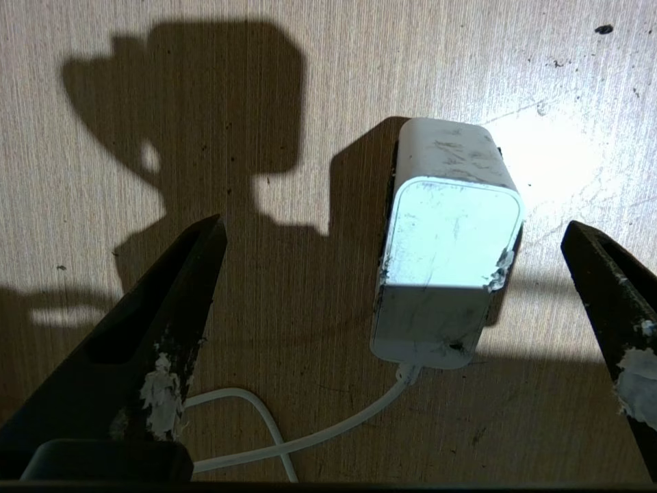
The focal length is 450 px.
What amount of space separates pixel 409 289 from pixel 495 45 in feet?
0.310

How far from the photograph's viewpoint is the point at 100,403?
0.231ft

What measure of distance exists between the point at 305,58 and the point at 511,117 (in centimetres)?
7.5

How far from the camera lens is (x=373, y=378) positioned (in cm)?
18.4

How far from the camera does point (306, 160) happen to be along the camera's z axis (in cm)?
16.3

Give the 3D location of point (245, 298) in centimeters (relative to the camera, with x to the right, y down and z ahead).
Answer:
(-3.3, 2.1, 17.9)

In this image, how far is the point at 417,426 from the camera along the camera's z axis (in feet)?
0.635

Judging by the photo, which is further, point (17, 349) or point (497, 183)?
point (17, 349)

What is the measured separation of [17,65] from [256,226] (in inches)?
3.97

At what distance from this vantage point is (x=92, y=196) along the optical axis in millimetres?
174

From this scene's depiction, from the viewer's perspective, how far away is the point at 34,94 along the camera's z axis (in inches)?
6.58

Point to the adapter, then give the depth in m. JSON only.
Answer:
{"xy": [450, 239], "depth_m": 0.107}

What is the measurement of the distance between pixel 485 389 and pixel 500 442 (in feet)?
0.093

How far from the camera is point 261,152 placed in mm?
164

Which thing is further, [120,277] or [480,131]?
[120,277]

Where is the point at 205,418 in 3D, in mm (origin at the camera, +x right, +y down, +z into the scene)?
(-53, 75, 196)

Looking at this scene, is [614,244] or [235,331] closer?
[614,244]

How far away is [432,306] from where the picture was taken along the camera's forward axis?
11.4 centimetres
